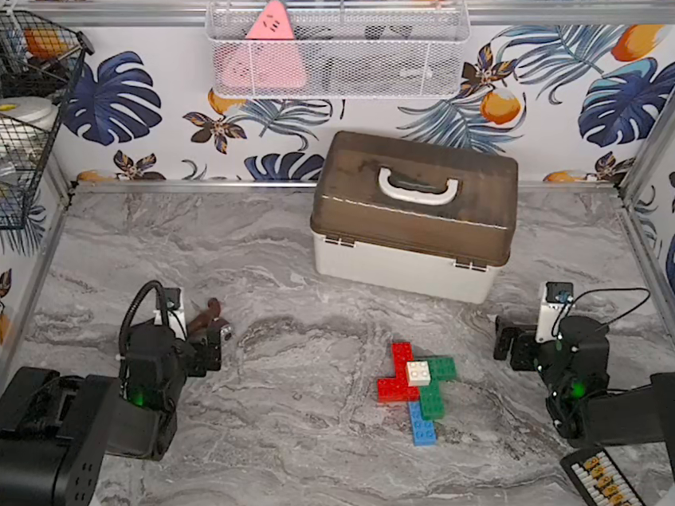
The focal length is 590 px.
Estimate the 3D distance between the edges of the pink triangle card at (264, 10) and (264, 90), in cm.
11.8
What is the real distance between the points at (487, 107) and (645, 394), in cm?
67.2
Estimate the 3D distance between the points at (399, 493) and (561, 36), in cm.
78.4
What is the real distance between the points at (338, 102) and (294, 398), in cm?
55.1
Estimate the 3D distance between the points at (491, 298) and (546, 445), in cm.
26.2
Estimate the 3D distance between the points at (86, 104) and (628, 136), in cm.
105.7
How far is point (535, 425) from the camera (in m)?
0.92
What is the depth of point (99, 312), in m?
1.05
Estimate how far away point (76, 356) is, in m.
1.00
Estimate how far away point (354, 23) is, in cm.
94.6
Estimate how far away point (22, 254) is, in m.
1.13
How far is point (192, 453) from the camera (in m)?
0.89
